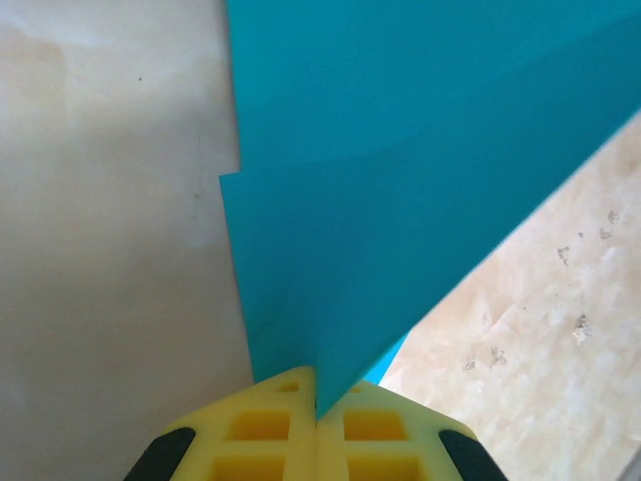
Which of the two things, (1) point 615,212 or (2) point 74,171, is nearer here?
(2) point 74,171

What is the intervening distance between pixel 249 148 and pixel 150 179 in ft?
0.074

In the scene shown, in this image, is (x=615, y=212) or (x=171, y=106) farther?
(x=615, y=212)

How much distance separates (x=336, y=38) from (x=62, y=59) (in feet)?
0.204

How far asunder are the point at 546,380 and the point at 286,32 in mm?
168

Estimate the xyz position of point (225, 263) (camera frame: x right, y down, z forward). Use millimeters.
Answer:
(-20, 4, 88)

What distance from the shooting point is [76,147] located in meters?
0.072

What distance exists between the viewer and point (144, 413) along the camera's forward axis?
0.268 feet

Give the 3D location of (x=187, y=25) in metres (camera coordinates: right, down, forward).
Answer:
(-0.026, -0.045, 0.080)

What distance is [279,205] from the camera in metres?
0.093

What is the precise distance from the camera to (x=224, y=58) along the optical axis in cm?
8.4

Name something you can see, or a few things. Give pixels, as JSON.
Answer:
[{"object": "paper", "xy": [401, 200]}]

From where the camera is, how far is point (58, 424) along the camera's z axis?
7.4cm

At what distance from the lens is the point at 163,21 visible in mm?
77

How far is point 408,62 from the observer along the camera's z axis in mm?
103

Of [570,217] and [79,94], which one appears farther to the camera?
[570,217]

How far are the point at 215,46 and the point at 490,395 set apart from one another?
0.475 ft

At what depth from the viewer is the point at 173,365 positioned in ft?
0.275
